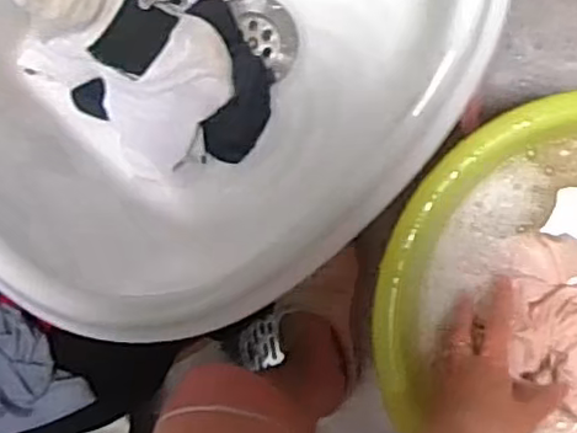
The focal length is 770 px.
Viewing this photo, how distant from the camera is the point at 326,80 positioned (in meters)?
0.705

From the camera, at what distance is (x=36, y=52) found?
674 mm

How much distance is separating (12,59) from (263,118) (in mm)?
214

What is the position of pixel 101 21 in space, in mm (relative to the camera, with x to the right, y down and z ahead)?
(-148, -157, 650)

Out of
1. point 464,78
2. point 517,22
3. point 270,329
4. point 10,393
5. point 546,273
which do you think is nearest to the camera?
point 464,78

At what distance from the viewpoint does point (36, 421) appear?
657 millimetres

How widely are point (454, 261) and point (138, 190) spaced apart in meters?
0.297

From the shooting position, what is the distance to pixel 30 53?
0.676 m

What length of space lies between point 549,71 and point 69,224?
543 millimetres

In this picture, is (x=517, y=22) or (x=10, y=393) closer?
(x=10, y=393)

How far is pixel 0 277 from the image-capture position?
0.537m

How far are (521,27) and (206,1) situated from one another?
364 mm

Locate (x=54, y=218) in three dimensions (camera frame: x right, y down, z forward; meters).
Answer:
(-0.213, 0.002, 0.747)

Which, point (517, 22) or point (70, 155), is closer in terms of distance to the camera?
point (70, 155)

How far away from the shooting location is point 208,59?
26.81 inches

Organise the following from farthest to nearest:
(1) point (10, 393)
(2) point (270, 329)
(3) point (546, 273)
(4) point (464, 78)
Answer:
(2) point (270, 329)
(1) point (10, 393)
(3) point (546, 273)
(4) point (464, 78)

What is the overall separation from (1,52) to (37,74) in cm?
3.2

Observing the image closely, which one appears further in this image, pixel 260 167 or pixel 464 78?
pixel 260 167

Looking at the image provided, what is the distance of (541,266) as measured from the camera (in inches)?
22.78

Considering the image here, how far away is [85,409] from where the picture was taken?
67.2 cm

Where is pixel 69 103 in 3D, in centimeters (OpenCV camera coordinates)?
(-18.9, -9.8, 70.8)

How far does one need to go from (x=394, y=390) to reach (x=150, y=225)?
0.286m

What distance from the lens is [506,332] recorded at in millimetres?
540
